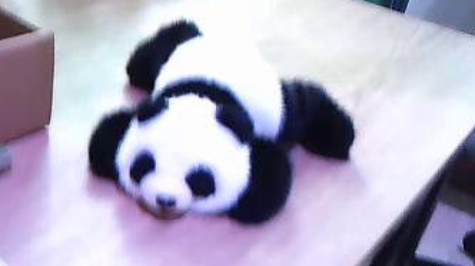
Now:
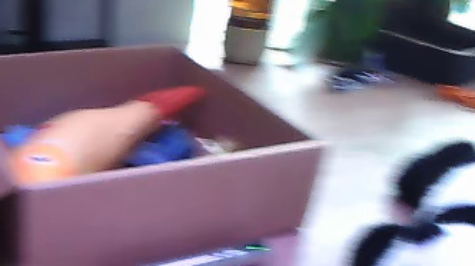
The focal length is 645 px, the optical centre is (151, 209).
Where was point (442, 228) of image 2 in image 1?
[166, 104]
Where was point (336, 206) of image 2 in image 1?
[78, 101]
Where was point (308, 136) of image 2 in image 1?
[31, 30]
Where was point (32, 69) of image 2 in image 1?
out of view
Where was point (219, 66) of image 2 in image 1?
out of view
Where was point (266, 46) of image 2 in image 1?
out of view
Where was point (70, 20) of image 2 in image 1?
out of view
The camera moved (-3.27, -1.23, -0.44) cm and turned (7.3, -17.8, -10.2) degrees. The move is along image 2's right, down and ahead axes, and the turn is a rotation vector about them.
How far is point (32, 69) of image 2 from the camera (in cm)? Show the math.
In image 1: out of view, so can't triangulate
Depth by eye ≈ 52.5 cm
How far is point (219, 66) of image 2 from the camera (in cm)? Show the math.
In image 1: out of view, so can't triangulate
Depth by eye ≈ 75.0 cm
